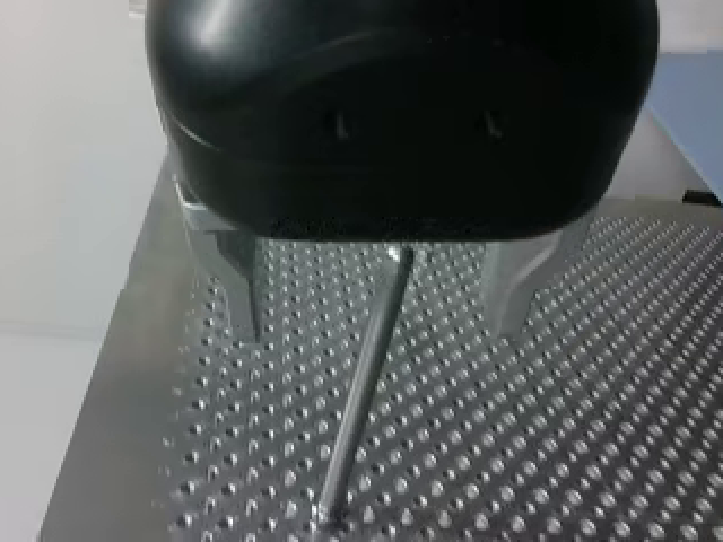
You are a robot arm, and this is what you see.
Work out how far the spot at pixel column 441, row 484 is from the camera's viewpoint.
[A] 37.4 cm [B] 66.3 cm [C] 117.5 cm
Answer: [A] 37.4 cm
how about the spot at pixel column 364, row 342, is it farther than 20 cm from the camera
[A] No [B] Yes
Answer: [B] Yes
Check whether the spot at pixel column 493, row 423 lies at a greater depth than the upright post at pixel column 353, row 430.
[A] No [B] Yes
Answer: [B] Yes
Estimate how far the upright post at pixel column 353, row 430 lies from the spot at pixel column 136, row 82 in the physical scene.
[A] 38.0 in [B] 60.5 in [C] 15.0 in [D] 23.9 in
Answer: [A] 38.0 in
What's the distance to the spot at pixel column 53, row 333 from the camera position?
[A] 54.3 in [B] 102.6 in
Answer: [A] 54.3 in
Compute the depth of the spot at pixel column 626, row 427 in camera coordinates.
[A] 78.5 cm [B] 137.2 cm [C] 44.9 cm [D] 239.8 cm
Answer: [C] 44.9 cm
